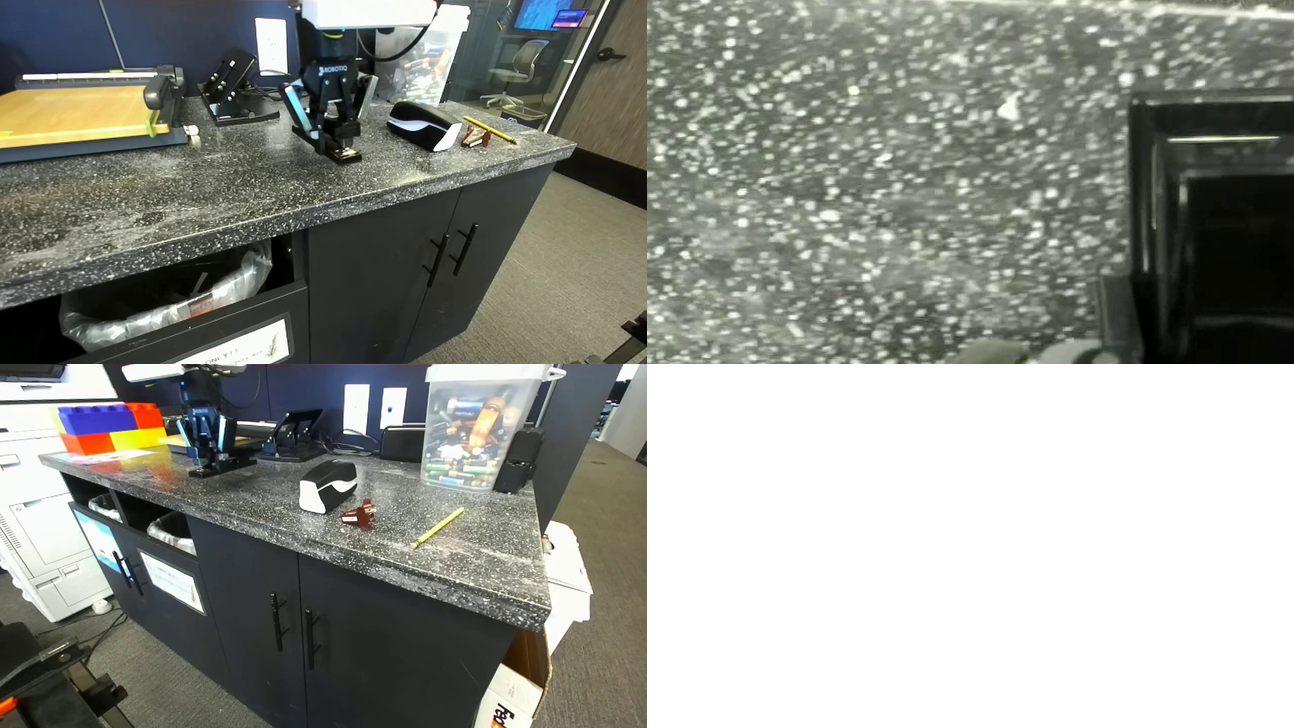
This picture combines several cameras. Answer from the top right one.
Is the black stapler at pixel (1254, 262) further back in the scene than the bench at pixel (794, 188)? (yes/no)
No

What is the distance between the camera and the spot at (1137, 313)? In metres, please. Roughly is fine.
The camera is 0.14 m from the spot at (1137, 313).

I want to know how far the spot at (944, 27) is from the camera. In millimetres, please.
206 mm from the camera.

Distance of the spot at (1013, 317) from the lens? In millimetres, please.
It's about 215 mm away.

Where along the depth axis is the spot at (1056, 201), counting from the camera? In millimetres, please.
The depth is 207 mm.

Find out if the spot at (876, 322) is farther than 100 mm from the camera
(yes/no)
Yes

